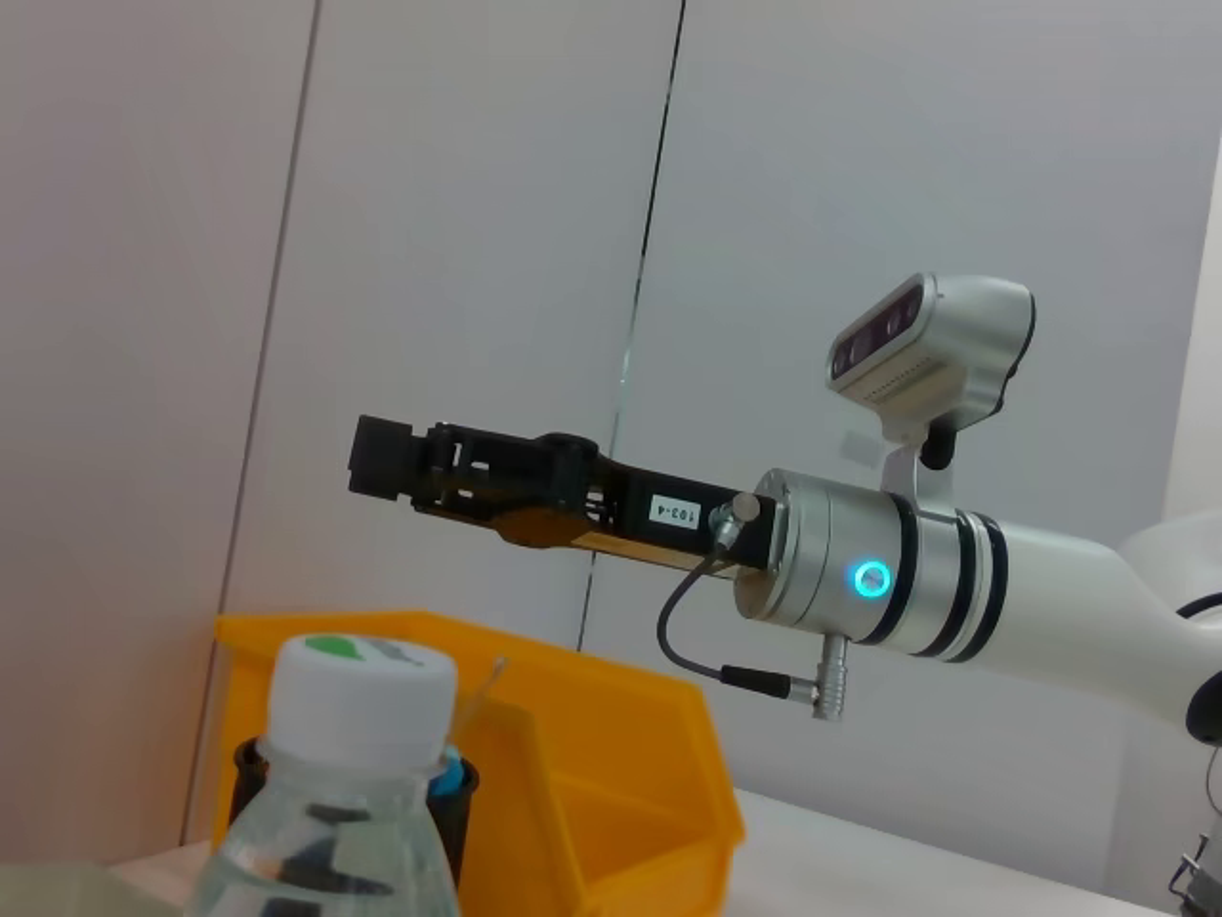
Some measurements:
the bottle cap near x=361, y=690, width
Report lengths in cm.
3.1 centimetres
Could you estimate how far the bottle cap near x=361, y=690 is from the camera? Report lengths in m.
0.196 metres
